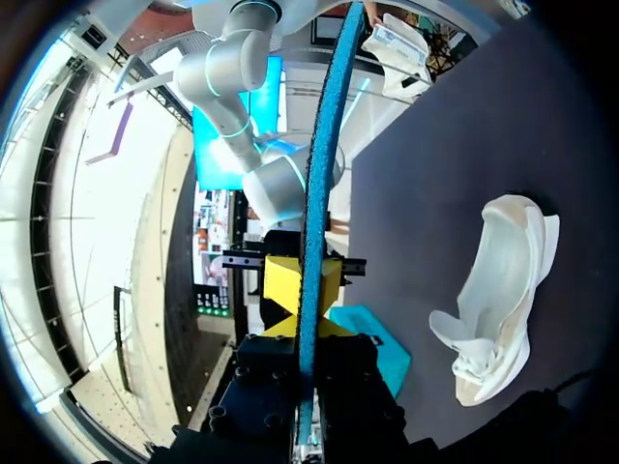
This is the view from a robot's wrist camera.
**Could you estimate how far the insole @ (319, 174) is from the camera in millimetres?**
60

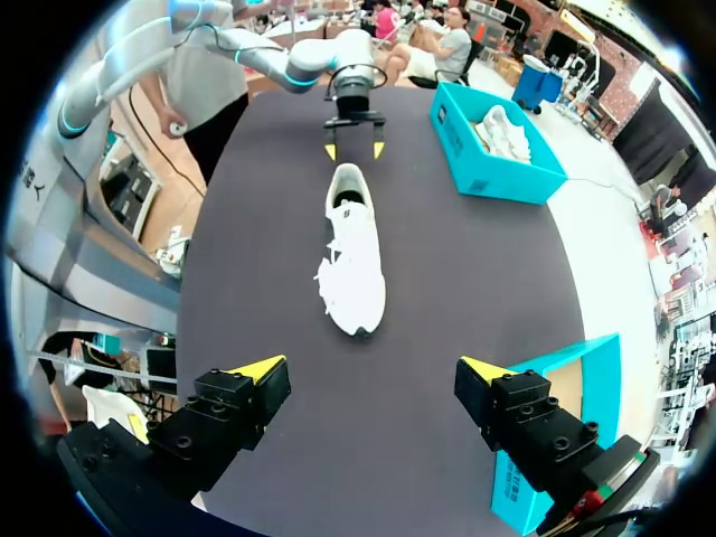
**Could you estimate how far the white sneaker @ (352, 252) is from the camera in millimetres?**
359

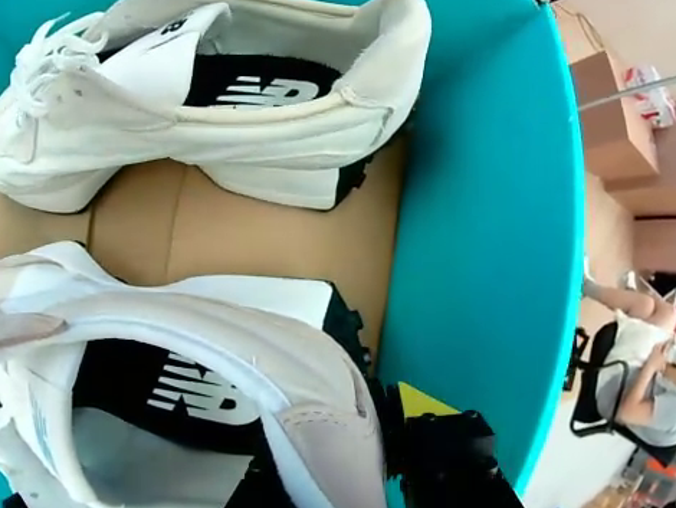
**Could you estimate how far pixel (355, 265) is from the camera in millimetres?**
198

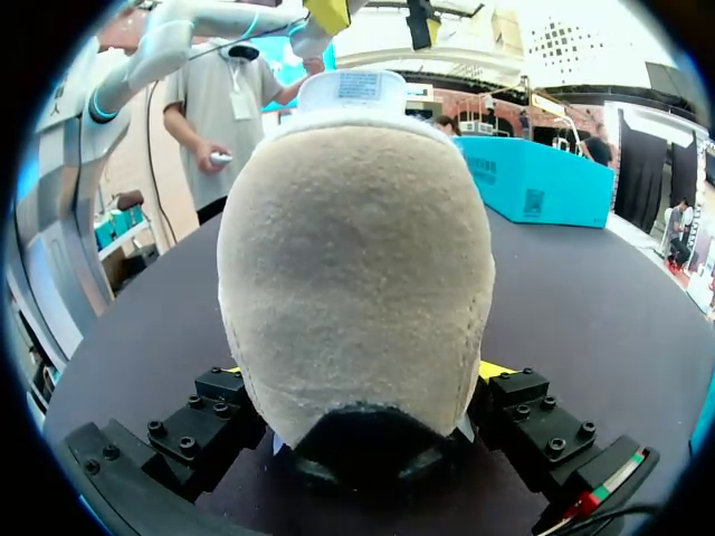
**Could you estimate how far the shoe @ (359, 268) is from the camera in millimetres?**
46

